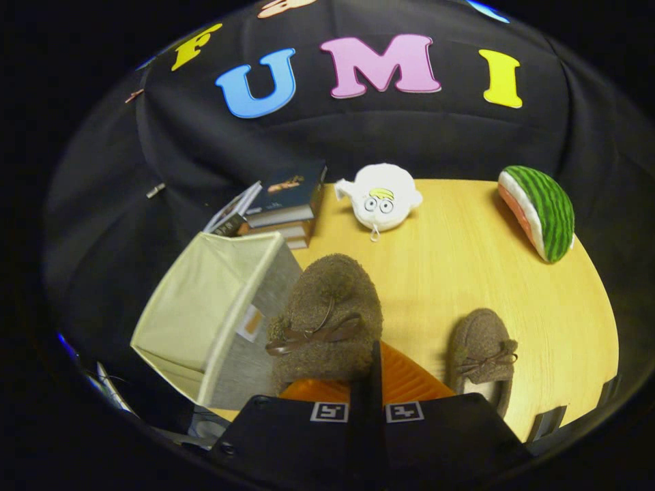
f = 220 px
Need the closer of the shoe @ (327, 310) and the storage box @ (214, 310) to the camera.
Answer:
shoe
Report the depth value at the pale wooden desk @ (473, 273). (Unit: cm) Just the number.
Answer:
35
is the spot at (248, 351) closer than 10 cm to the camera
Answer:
no
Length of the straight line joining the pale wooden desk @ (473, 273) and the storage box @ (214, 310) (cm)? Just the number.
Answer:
51
